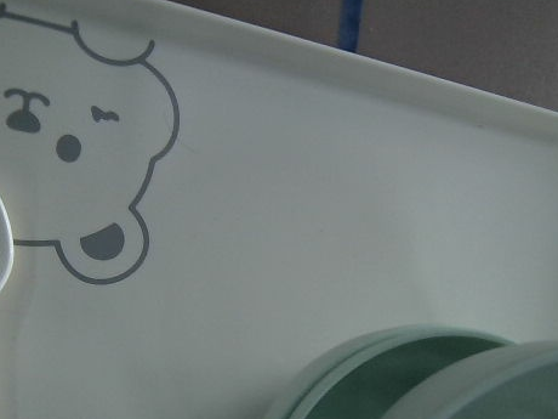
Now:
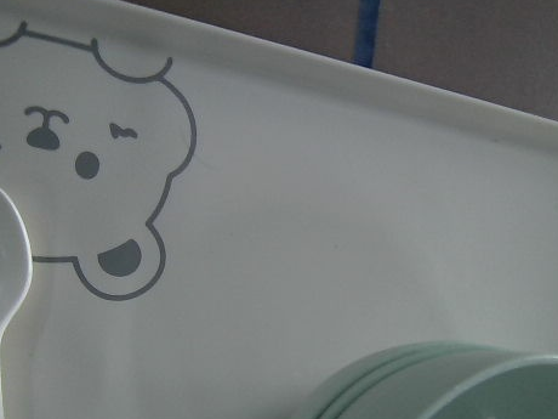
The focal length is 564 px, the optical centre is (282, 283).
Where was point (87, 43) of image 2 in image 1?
[68, 25]
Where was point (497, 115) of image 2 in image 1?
[482, 101]
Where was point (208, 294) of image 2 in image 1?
[191, 278]
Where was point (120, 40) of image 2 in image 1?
[102, 22]
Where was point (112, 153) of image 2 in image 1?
[94, 136]
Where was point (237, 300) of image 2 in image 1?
[220, 284]
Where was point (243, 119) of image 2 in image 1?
[226, 103]
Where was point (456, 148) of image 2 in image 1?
[440, 134]
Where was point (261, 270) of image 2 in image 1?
[244, 254]
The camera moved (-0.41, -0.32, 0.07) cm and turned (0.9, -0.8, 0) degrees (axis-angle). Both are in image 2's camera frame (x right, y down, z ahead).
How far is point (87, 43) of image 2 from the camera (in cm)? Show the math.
In image 1: (68, 25)
Lens distortion: small
Without the rotation = (68, 25) rotated by (-0.9, 0.8, 0) degrees = (78, 37)
Disparity in x = 78 - 87 = -9 px, too small to triangulate
Depth by eye ≈ 23.0 cm
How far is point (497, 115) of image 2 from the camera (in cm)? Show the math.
In image 1: (482, 101)
Lens distortion: small
Without the rotation = (482, 101) rotated by (-0.9, 0.8, 0) degrees = (490, 110)
Disparity in x = 490 - 497 = -7 px, too small to triangulate
Depth by eye ≈ 29.1 cm
